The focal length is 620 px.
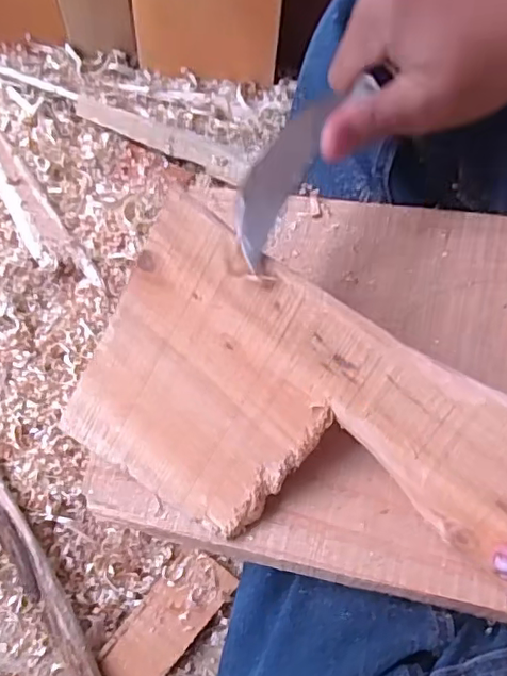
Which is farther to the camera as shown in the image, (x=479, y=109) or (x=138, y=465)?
(x=479, y=109)

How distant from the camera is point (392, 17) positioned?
30.4 cm

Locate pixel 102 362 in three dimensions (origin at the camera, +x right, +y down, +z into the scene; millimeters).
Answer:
(-70, 13, 287)

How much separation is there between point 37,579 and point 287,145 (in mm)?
322

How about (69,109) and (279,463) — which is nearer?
(279,463)

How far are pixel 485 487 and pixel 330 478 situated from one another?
0.070m

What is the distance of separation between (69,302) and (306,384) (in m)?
0.306

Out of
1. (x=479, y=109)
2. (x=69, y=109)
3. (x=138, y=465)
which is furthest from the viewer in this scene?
(x=69, y=109)

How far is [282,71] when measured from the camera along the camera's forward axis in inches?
23.67

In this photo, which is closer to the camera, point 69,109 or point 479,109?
point 479,109

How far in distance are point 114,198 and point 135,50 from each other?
13.6 centimetres

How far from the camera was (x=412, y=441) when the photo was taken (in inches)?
9.94

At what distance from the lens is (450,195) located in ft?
1.212

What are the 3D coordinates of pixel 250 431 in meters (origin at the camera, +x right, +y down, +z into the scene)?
(-0.001, 0.042, 0.271)

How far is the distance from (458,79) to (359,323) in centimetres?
12.2

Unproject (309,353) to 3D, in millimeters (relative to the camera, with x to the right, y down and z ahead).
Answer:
(23, 9, 264)

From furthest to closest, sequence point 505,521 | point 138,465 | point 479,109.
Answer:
1. point 479,109
2. point 138,465
3. point 505,521

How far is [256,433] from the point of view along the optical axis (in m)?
0.270

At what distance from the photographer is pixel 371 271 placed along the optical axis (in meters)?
0.343

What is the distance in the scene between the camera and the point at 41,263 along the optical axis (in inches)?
20.39

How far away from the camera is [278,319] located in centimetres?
26.7

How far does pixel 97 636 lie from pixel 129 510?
0.182m

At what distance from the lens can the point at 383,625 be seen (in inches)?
10.27
